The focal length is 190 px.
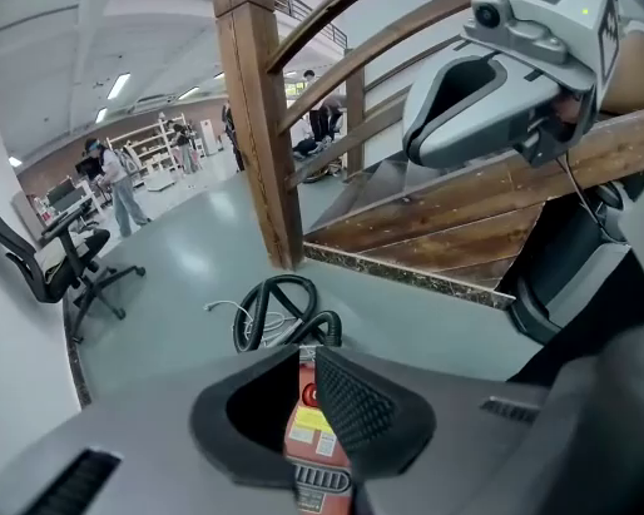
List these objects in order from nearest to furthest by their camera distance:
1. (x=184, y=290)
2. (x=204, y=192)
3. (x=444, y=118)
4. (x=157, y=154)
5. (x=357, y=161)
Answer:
(x=444, y=118) < (x=184, y=290) < (x=357, y=161) < (x=204, y=192) < (x=157, y=154)

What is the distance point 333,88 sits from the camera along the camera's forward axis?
18.01 inches

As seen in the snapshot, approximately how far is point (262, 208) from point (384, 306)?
28.03 inches

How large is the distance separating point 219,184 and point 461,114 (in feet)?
9.840

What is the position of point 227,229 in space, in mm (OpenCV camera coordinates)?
(-766, -226, 1418)

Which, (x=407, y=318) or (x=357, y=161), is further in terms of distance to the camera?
(x=357, y=161)

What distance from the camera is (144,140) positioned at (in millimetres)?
3532

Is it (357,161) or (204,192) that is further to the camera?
(204,192)

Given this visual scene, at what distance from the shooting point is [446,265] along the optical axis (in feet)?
2.533

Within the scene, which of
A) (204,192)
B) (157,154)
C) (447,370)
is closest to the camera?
(447,370)

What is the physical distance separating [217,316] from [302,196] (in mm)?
1418

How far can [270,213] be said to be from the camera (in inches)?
32.14

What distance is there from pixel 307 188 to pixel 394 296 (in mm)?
1545

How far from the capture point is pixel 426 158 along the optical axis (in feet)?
0.329

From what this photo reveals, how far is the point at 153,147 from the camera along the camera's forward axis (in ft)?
12.371

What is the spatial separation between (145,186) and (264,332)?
19.629 feet

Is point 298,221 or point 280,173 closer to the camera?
point 280,173

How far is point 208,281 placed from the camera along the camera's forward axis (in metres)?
0.990

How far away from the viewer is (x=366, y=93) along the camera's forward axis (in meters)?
1.460

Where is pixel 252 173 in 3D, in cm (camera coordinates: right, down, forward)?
(-28.0, -34.5, 70.3)

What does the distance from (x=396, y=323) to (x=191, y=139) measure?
21.499ft

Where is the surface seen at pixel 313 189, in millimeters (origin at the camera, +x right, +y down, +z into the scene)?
(-82, -725, 1953)

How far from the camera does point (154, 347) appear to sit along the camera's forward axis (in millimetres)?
653
